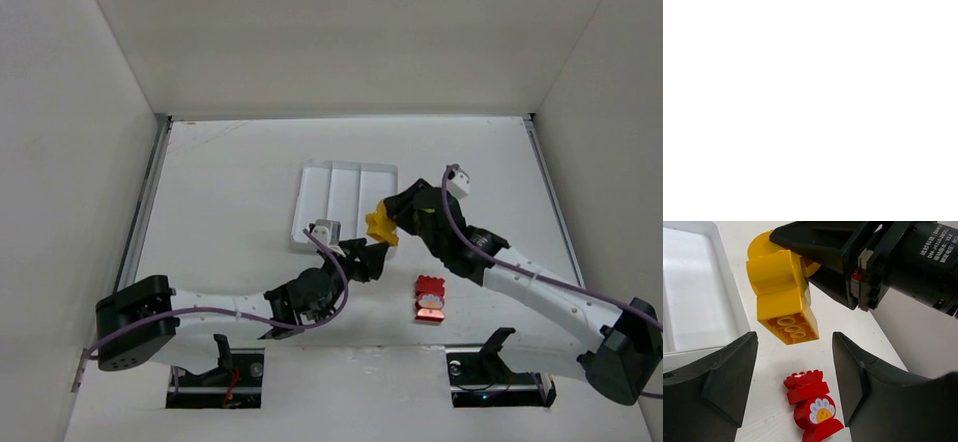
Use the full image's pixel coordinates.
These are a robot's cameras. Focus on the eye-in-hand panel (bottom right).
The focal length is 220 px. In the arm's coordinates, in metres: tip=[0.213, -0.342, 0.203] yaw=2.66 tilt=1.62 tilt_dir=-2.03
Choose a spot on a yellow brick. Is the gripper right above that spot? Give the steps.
Yellow brick: pixel (783, 302)
Spot straight below the gripper: (714, 413)
Offset right in the image ≈ -0.017 m, ignoring height (the point only appears right of the landing spot because of the viewpoint)
Offset up in the image ≈ 0.016 m
Image right, in the arm's axes = (cos(yaw), sin(yaw)) = (cos(2.66), sin(2.66)) = (-0.886, 0.463)
Image up, in the arm's axes = (-sin(yaw), cos(yaw)) = (-0.463, -0.886)
Move = offset right × image right + offset up × image up = -0.017 × (-0.886, 0.463) + 0.016 × (-0.463, -0.886) = (0.008, -0.022) m
Target = tip + move = (0.213, -0.342) + (0.008, -0.022) = (0.221, -0.364) m
Distance to move = √(0.008² + (-0.022)²) = 0.023 m
Lined up (within 0.02 m)? 0.023 ≥ 0.02, so no
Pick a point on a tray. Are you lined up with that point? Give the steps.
Tray: pixel (734, 290)
Spot straight below the gripper: (714, 413)
Offset right in the image ≈ -0.027 m, ignoring height (the point only appears right of the landing spot because of the viewpoint)
Offset up in the image ≈ 0.182 m
Image right, in the arm's axes = (cos(yaw), sin(yaw)) = (cos(2.66), sin(2.66)) = (-0.886, 0.463)
Image up, in the arm's axes = (-sin(yaw), cos(yaw)) = (-0.463, -0.886)
Move = offset right × image right + offset up × image up = -0.027 × (-0.886, 0.463) + 0.182 × (-0.463, -0.886) = (-0.060, -0.174) m
Target = tip + move = (0.213, -0.342) + (-0.060, -0.174) = (0.153, -0.516) m
Distance to move = √((-0.060)² + (-0.174)²) = 0.184 m
Lined up (within 0.02 m)? 0.184 ≥ 0.02, so no
